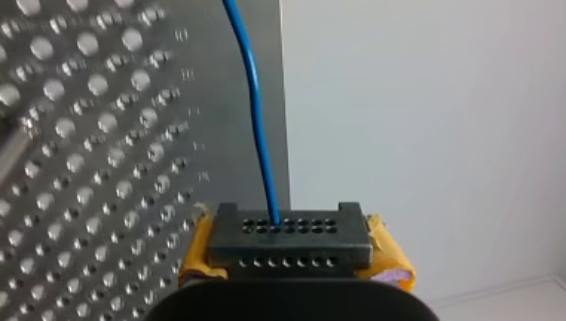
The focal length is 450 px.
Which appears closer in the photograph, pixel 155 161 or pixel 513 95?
pixel 155 161

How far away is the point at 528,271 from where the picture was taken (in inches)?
53.91

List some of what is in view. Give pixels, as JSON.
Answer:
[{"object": "blue cable", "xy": [254, 104]}]

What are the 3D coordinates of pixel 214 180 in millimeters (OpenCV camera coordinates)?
(-39, 11, 254)

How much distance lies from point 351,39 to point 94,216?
47.9 centimetres

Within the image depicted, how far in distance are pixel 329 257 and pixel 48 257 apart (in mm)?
200

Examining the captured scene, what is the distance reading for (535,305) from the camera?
131.4 cm

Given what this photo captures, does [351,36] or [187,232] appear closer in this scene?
[187,232]

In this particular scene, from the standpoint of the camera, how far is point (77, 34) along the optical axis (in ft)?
0.67

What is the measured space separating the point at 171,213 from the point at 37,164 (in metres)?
0.07

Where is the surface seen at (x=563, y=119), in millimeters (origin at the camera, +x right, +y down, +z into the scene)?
(700, -102, 1124)

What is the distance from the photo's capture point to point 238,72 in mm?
230

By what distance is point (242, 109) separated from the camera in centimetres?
23.9

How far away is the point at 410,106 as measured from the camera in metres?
0.89

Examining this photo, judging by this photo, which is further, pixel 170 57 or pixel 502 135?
pixel 502 135

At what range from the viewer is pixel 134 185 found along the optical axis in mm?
244

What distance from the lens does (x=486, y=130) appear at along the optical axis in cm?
105.3

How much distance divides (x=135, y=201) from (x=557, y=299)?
1.46 m
